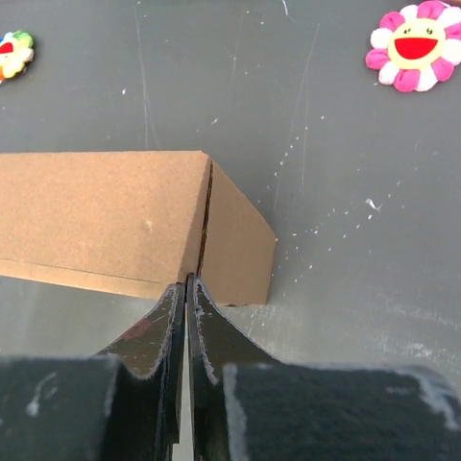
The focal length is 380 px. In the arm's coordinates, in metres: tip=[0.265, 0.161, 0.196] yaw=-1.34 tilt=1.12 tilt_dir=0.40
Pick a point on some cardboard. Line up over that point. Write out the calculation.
Cardboard: pixel (123, 223)
Spot straight below the gripper: (234, 295)
Gap right in the picture: about -0.027 m
Gap up in the picture: about 0.026 m
Picture right, in the arm's axes = (cos(yaw), sin(yaw)) = (cos(-1.34), sin(-1.34)) = (0.229, -0.973)
Picture up, in the arm's axes = (-sin(yaw), cos(yaw)) = (0.973, 0.229)
Move = gap right * picture right + gap up * picture up = -0.027 * (0.229, -0.973) + 0.026 * (0.973, 0.229) = (0.019, 0.032) m
New position = tip + move = (0.265, 0.161) + (0.019, 0.032) = (0.284, 0.193) m
Distance to move = sqrt(0.019^2 + 0.032^2) = 0.037 m
Lined up already (within 0.02 m)? 0.037 >= 0.02, so no
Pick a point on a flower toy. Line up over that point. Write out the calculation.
Flower toy: pixel (12, 52)
Spot straight below the gripper: (234, 295)
Gap right in the picture: about -0.282 m
Gap up in the picture: about 0.294 m
Picture right, in the arm's axes = (cos(yaw), sin(yaw)) = (cos(-1.34), sin(-1.34)) = (0.229, -0.973)
Picture up, in the arm's axes = (-sin(yaw), cos(yaw)) = (0.973, 0.229)
Move = gap right * picture right + gap up * picture up = -0.282 * (0.229, -0.973) + 0.294 * (0.973, 0.229) = (0.221, 0.342) m
New position = tip + move = (0.265, 0.161) + (0.221, 0.342) = (0.486, 0.503) m
Distance to move = sqrt(0.221^2 + 0.342^2) = 0.407 m
Lined up already (within 0.02 m)? 0.407 >= 0.02, so no
